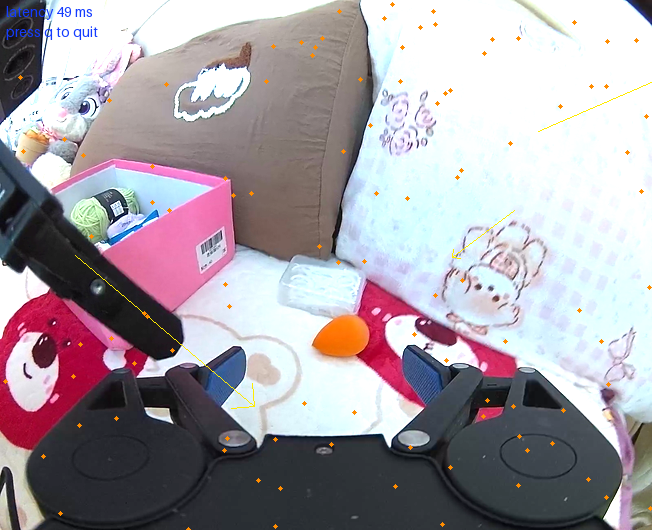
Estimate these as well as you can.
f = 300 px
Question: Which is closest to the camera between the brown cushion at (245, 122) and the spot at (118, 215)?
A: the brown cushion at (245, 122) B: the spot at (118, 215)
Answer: A

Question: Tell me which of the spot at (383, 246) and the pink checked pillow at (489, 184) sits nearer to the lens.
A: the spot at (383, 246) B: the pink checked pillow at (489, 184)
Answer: B

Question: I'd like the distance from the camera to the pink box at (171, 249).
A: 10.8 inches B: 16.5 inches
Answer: A

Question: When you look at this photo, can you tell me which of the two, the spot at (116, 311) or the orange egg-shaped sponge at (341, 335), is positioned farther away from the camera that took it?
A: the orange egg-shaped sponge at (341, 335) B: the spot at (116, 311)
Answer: A

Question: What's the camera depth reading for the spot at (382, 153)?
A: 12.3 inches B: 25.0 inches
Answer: A

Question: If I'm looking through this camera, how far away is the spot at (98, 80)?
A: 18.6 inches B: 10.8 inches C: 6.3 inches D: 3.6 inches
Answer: A

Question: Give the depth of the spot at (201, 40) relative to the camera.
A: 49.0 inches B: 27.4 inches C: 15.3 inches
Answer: C

